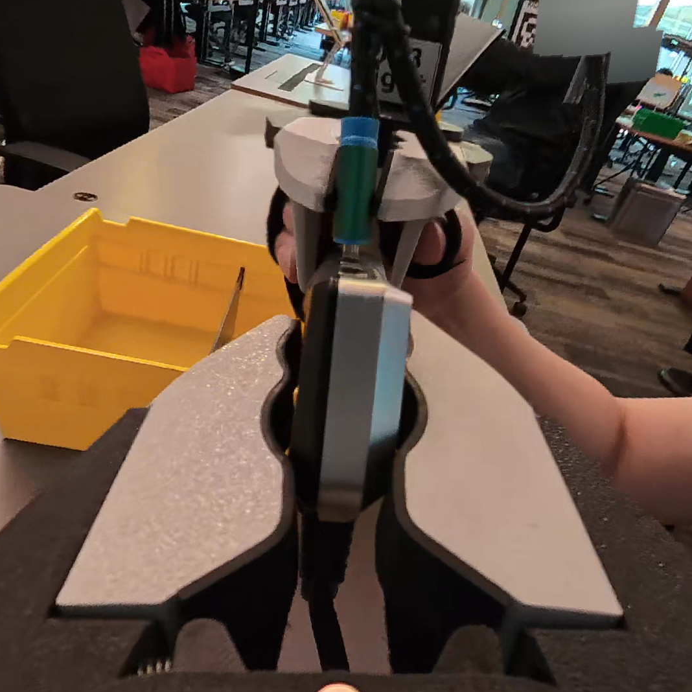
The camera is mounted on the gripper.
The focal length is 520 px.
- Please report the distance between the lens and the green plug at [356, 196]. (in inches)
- roughly 5.4 in
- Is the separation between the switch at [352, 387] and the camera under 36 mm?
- no
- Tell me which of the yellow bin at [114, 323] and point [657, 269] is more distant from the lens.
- point [657, 269]
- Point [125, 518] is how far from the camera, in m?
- roughly 0.073 m
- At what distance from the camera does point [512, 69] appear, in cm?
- roughly 179.6 cm
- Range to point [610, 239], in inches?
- roughly 155.6 in
